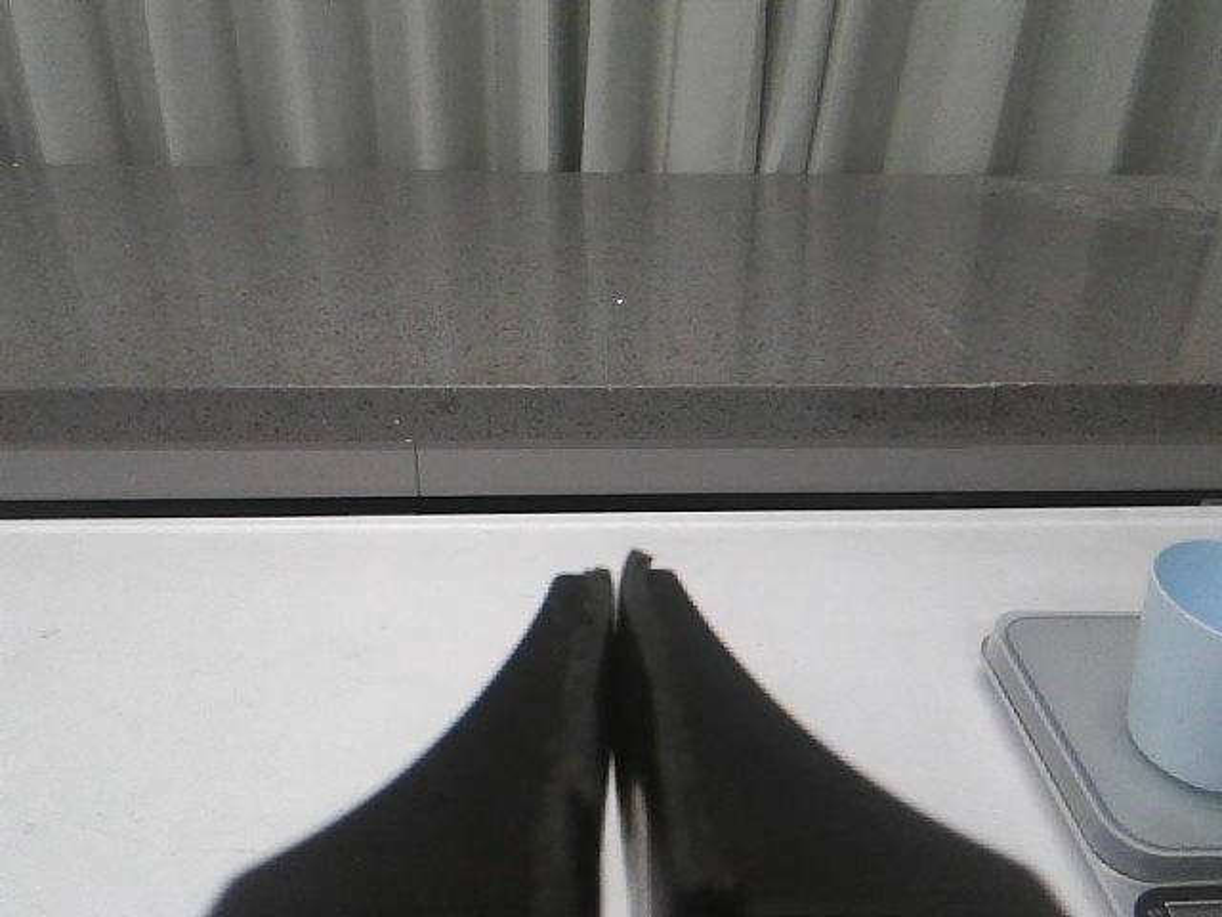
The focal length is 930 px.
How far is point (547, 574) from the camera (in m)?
0.570
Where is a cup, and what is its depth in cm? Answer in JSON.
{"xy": [1177, 667], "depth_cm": 37.1}
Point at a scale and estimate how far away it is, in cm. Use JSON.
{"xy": [1148, 830], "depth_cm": 36.6}
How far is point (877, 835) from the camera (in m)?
0.063
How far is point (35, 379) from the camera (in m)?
0.581
